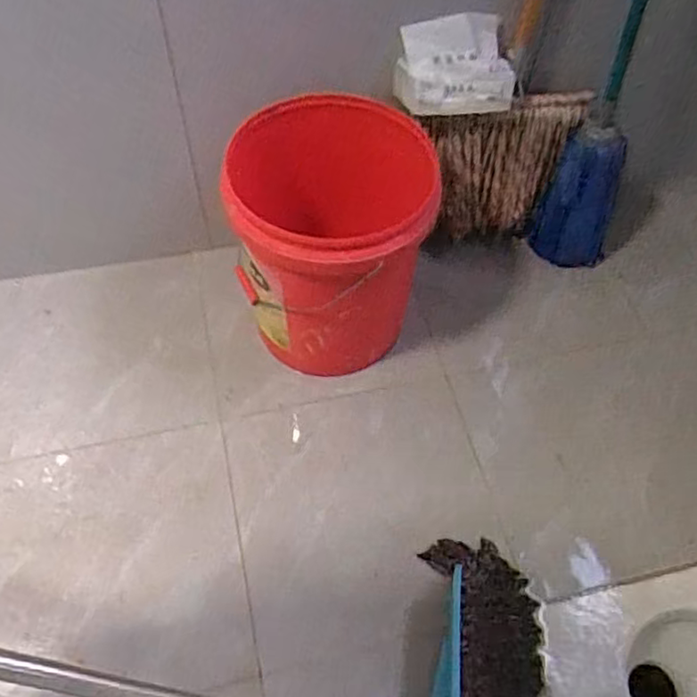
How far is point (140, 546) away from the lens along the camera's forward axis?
0.992m

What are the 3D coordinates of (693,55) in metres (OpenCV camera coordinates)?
(0.547, -0.464, 1.068)

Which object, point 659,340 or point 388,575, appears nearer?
point 388,575

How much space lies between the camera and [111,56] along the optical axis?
979 millimetres

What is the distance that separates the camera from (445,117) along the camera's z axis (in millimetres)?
1033

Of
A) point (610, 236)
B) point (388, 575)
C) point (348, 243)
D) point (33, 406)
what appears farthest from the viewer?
point (610, 236)

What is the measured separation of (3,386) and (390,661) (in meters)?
0.753

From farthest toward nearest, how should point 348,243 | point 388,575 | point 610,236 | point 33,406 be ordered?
point 610,236, point 33,406, point 388,575, point 348,243

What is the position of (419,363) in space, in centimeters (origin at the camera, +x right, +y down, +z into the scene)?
(12.2, 2.5, 116.4)

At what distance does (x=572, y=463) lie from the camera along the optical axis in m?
1.073

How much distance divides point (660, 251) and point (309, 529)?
0.825 metres

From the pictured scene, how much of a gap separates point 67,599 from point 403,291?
64.6 cm

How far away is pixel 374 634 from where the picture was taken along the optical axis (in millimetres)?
933

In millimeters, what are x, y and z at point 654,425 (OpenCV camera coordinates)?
(498, 125, 1095)

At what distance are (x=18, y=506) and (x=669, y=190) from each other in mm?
1235

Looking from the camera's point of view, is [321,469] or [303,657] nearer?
[303,657]

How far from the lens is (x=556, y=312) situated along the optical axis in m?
1.221

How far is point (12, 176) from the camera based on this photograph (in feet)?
3.580

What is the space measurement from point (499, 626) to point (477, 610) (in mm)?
41

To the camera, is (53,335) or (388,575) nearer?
(388,575)

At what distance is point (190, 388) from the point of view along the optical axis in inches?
44.22

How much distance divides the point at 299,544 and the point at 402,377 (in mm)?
328

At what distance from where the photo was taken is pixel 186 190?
122.3cm
